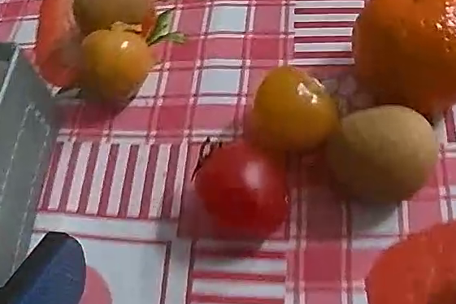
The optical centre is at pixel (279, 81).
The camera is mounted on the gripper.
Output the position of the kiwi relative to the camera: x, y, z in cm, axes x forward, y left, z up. (12.0, -2.3, -1.5)
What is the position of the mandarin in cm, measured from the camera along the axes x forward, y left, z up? (12.7, -3.4, 1.3)
